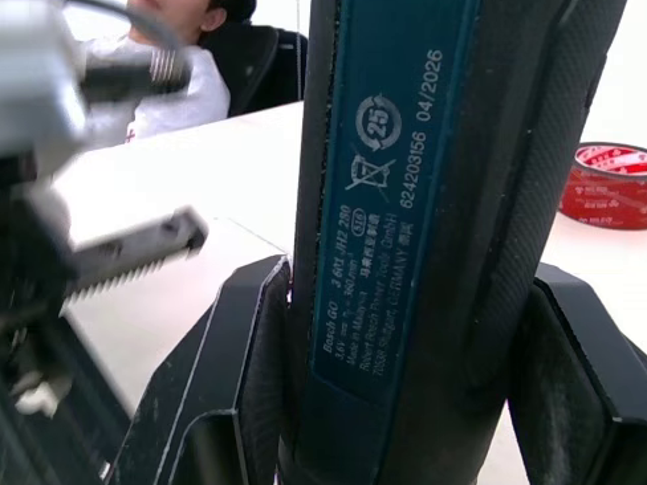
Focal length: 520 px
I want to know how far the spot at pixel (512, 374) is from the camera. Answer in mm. 76mm
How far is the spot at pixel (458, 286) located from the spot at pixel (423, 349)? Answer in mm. 10mm
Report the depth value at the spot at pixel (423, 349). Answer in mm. 67mm
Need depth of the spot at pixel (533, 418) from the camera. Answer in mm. 70mm
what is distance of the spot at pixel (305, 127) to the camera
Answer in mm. 65mm
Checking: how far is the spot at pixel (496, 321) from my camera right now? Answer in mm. 67mm
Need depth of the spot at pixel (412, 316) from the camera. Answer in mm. 65mm
